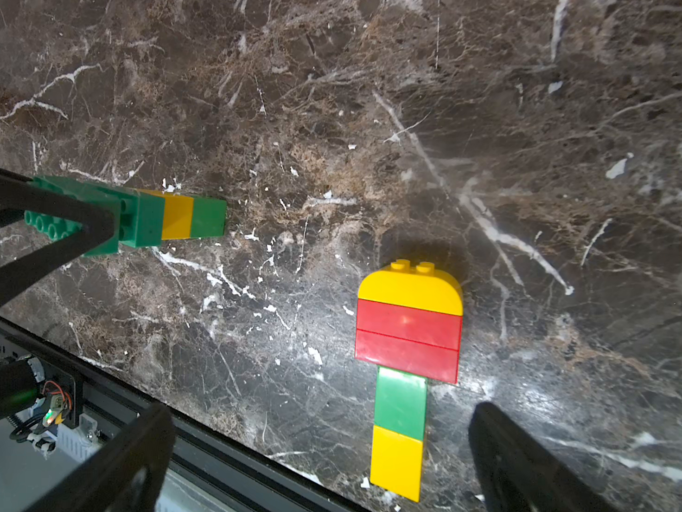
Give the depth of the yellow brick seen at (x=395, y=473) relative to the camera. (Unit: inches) It's about 7.9 in away.
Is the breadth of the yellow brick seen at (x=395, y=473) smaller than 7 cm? Yep
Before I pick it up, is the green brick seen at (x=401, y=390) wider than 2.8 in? Nope
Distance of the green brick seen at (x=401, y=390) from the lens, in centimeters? Close to 19.7 cm.
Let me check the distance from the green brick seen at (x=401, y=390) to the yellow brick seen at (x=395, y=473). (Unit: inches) approx 2.1 in
